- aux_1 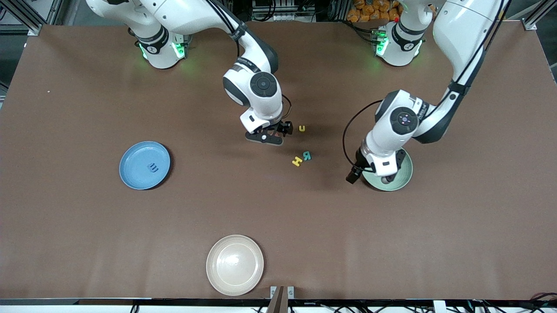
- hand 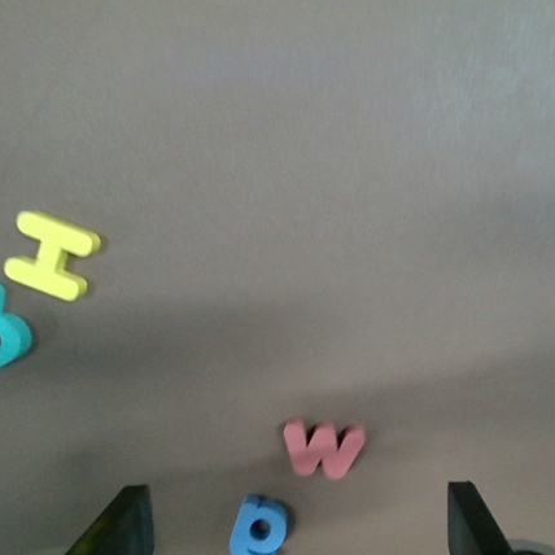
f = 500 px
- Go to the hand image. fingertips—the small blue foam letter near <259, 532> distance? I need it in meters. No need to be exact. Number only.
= 0.08
